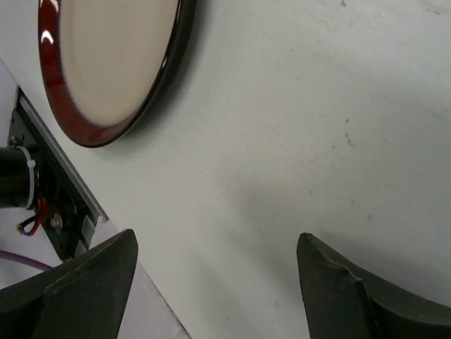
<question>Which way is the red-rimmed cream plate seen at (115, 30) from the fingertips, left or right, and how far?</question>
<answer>8 centimetres left.</answer>
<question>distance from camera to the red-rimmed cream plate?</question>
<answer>Roughly 27 centimetres.</answer>
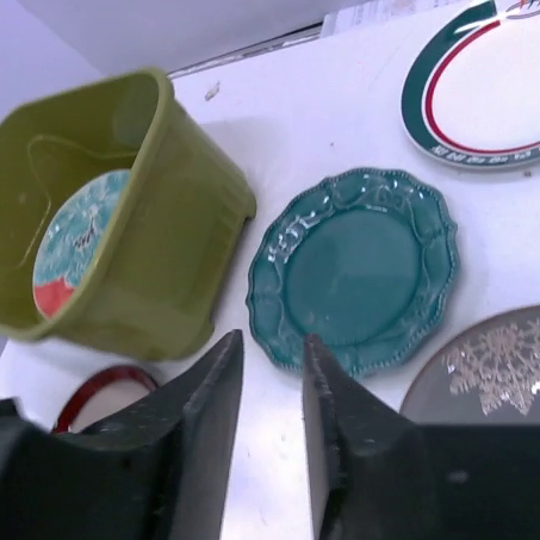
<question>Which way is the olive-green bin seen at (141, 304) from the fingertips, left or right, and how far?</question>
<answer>13 centimetres left.</answer>
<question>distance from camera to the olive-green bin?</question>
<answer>Roughly 41 centimetres.</answer>
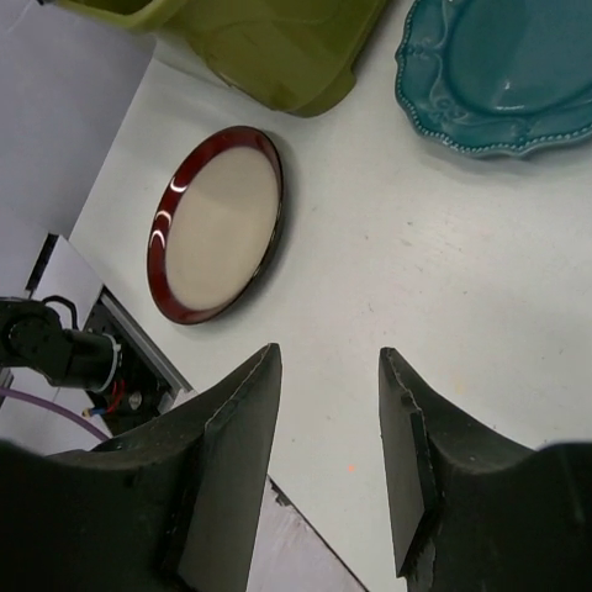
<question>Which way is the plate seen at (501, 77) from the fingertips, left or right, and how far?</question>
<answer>11 centimetres right.</answer>
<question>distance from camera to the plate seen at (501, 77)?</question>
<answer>Roughly 33 centimetres.</answer>
